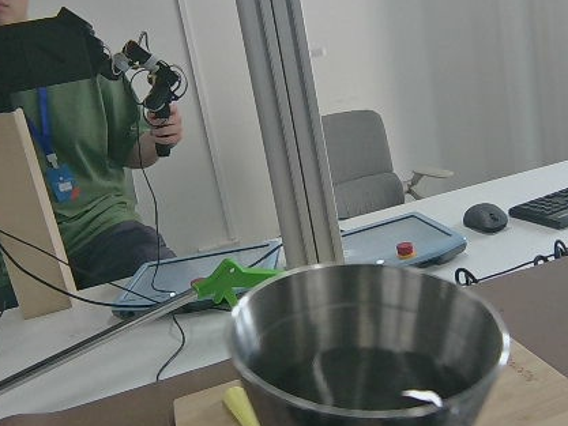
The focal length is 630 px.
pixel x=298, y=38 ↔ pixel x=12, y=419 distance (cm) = 49.6
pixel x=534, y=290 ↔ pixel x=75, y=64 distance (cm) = 88.5
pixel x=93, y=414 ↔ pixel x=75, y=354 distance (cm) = 27.9
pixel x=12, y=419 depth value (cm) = 68.2
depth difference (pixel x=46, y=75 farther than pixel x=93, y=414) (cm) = 49.9
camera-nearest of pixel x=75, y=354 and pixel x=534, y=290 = pixel x=534, y=290
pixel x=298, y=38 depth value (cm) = 63.1
